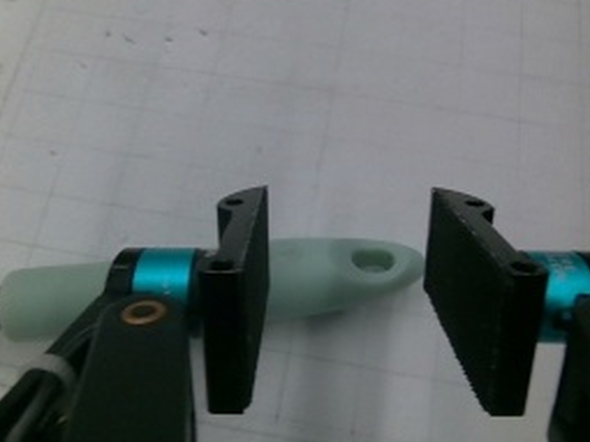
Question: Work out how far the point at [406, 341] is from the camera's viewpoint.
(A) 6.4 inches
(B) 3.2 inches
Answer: (A) 6.4 inches

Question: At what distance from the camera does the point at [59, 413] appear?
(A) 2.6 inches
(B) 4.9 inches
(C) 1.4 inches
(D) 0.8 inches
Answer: (A) 2.6 inches

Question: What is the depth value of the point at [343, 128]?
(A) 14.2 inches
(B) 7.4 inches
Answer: (B) 7.4 inches

